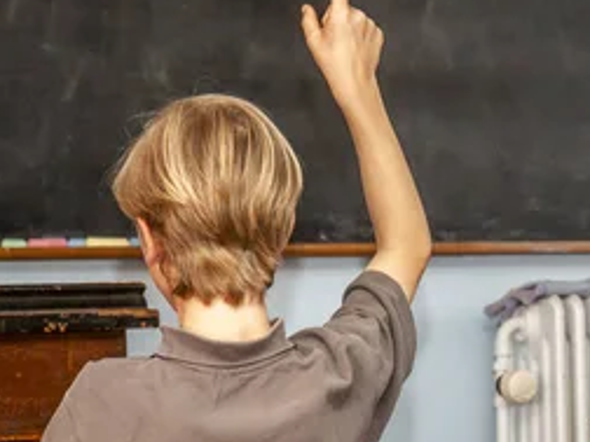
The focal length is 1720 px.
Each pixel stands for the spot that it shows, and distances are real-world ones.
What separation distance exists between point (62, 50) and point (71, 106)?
0.41 feet

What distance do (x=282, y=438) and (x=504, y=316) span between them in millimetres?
2592

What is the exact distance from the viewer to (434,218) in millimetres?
4034

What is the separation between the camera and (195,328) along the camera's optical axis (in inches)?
63.6

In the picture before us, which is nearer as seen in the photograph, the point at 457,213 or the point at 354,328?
the point at 354,328

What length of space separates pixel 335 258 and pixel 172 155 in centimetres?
239

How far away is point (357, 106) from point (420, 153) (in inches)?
91.0

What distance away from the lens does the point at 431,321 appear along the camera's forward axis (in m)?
4.05

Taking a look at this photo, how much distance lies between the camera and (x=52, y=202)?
375 centimetres

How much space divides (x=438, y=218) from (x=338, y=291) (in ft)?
0.97

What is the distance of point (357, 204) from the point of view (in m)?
3.97

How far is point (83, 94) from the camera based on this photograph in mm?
3768

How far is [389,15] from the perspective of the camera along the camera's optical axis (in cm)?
399

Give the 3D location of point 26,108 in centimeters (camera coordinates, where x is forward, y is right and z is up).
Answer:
(373, -58, 24)

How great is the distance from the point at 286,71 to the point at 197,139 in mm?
2322

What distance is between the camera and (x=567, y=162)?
4114 millimetres

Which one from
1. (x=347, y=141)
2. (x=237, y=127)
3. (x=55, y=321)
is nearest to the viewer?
(x=237, y=127)

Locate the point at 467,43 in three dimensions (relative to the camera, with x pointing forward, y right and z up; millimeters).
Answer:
(4042, 405, 419)

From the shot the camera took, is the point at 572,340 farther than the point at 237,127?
Yes

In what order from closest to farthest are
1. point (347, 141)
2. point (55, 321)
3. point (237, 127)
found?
point (237, 127)
point (55, 321)
point (347, 141)

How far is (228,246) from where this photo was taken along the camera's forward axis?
5.32 feet

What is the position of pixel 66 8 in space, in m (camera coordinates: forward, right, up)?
(3.76, -0.50, 0.47)

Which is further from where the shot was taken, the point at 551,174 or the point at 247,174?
the point at 551,174
